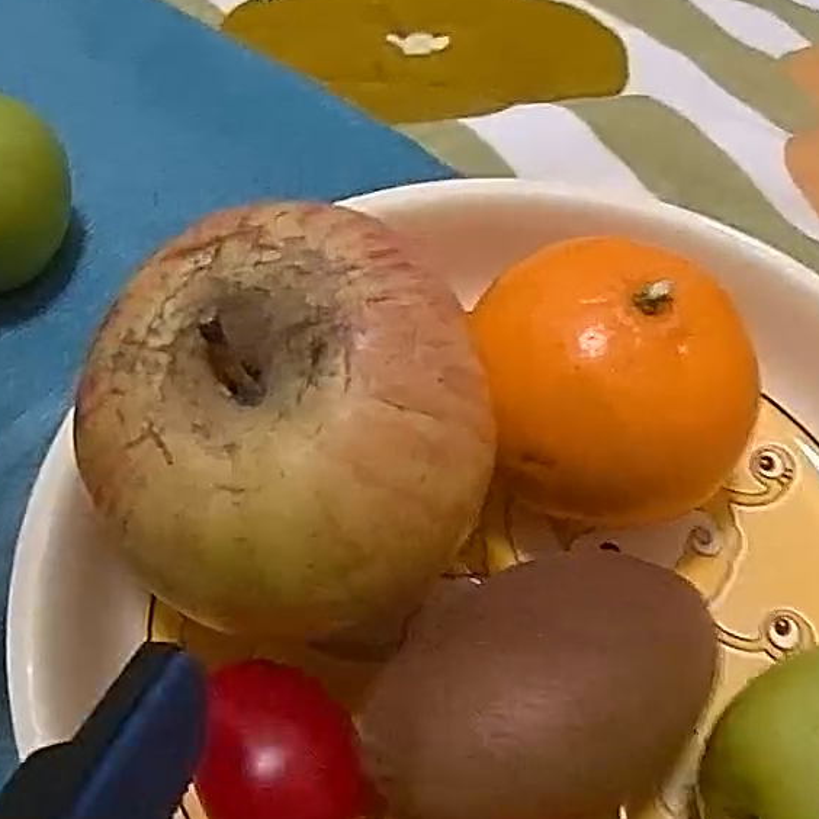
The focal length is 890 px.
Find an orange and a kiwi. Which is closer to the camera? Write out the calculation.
Orange: pixel (613, 349), depth ≈ 15.7 cm
Kiwi: pixel (540, 696), depth ≈ 12.2 cm
Comparison: 12.2 < 15.7
Closer: kiwi
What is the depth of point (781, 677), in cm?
14.0
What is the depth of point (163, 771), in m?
0.093
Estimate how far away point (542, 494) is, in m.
0.167
